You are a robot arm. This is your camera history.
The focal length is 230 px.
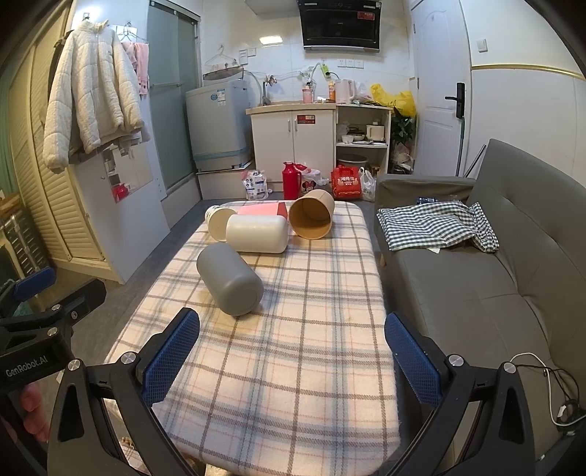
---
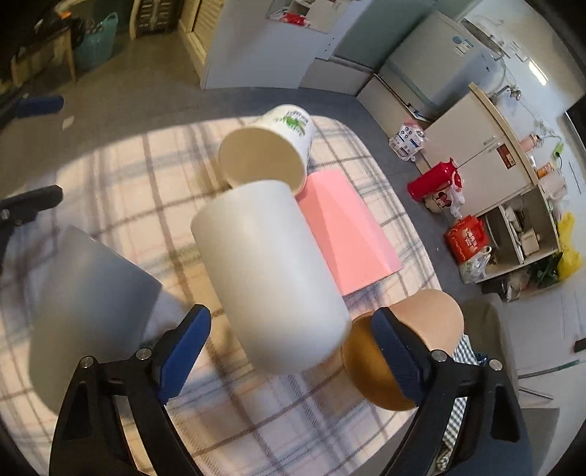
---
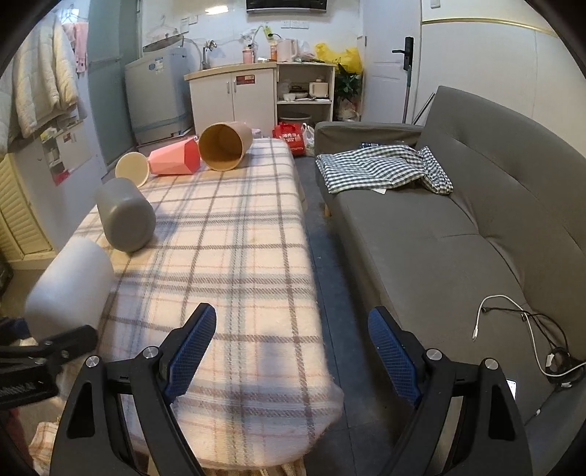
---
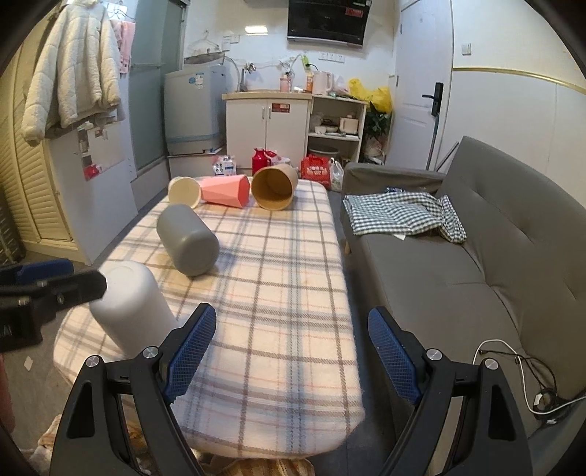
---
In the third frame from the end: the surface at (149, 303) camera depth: 10 cm.
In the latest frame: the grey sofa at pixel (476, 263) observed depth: 67 cm.
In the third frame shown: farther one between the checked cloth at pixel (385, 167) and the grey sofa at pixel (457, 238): The checked cloth.
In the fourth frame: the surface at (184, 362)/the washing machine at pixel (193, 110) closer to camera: The surface at (184, 362).
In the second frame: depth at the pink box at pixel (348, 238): 15 cm.
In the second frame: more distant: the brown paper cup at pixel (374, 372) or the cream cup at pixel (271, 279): The brown paper cup.
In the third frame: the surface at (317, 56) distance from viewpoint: 145 cm.
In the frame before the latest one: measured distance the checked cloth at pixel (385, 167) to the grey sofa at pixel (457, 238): 38 cm.
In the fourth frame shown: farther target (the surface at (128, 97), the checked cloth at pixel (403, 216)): The surface at (128, 97).
